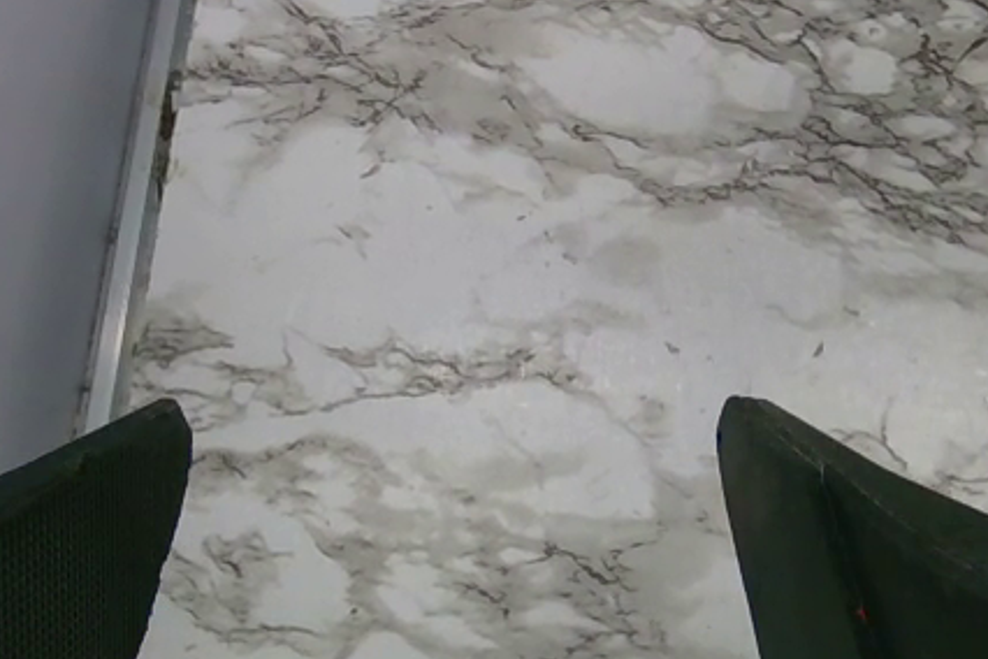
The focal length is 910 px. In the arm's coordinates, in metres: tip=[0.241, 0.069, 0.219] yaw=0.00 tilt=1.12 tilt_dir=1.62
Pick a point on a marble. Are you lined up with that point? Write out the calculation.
Marble: at (641, 80)
Where the gripper would land, going straight down: (531, 484)
Error right in the picture ≈ 0.049 m
Error up in the picture ≈ 0.163 m
Picture right, in the arm's axes = (cos(yaw), sin(yaw)) = (cos(0.00), sin(0.00)) = (1.000, 0.000)
Picture up, in the arm's axes = (-sin(yaw), cos(yaw)) = (0.000, 1.000)
Move = error right * picture right + error up * picture up = 0.049 * (1.000, 0.000) + 0.163 * (0.000, 1.000) = (0.049, 0.163) m
New position = tip + move = (0.241, 0.069) + (0.049, 0.163) = (0.290, 0.232) m
Length of the move = sqrt(0.049^2 + 0.163^2) = 0.170 m
Lined up (within 0.02 m)? 0.170 >= 0.02, so no
